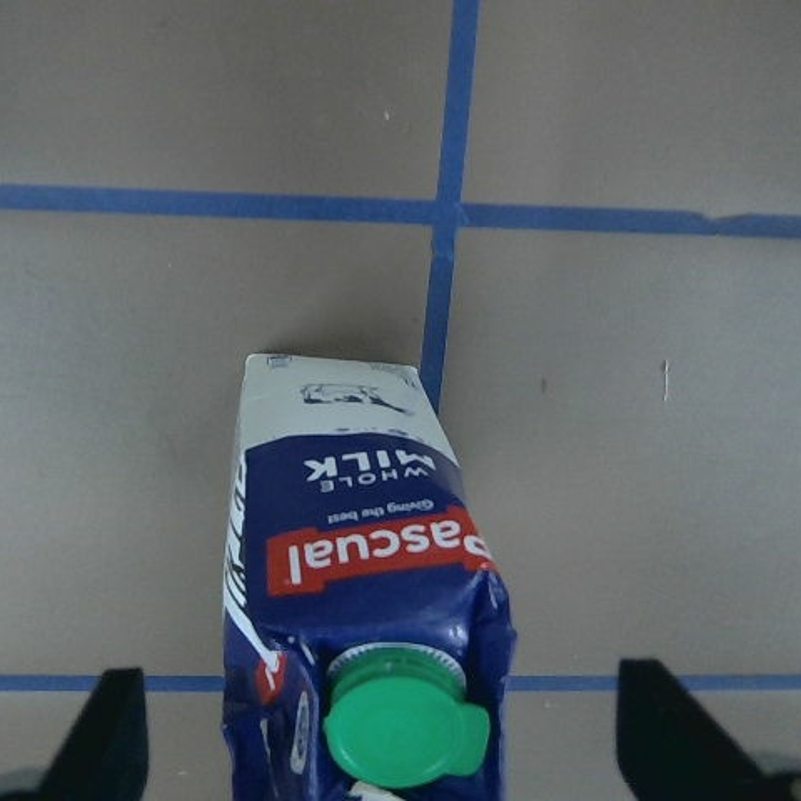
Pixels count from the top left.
From the wrist cam's viewpoint, getting the tool on the green cap means going down.
